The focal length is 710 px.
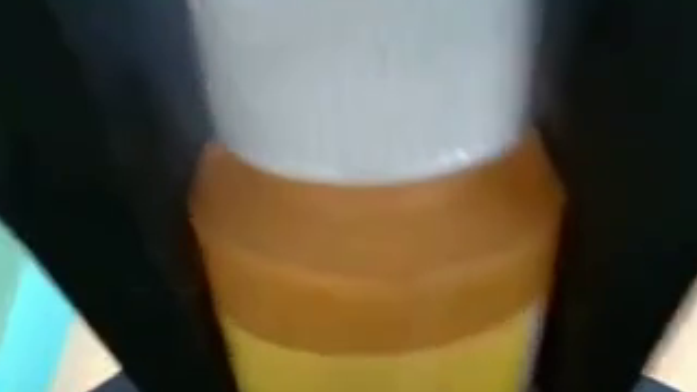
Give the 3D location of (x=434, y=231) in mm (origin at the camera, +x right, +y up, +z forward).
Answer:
(6, -3, 53)

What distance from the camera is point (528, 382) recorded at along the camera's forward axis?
6.7 centimetres

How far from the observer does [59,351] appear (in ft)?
1.210

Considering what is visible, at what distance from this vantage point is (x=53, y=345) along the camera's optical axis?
1.190ft

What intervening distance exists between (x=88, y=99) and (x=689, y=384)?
0.368 meters

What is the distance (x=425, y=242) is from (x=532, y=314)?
0.044 ft

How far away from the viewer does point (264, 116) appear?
52mm

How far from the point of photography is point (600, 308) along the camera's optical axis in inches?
2.36

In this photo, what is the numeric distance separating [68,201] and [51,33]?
1.3 centimetres

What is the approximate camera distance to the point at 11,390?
1.053 feet

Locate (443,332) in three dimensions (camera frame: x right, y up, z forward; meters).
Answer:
(0.007, -0.011, 0.055)

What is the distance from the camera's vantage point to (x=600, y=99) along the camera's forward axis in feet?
0.173

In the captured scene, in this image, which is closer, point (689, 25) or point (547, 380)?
point (689, 25)

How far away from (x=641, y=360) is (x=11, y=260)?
1.358 ft

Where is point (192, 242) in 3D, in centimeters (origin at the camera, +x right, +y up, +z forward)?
(-1.3, -0.4, 5.9)

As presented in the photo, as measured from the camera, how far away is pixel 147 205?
5.3 centimetres

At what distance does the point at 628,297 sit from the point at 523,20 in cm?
2.4

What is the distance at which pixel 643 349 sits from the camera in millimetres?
62
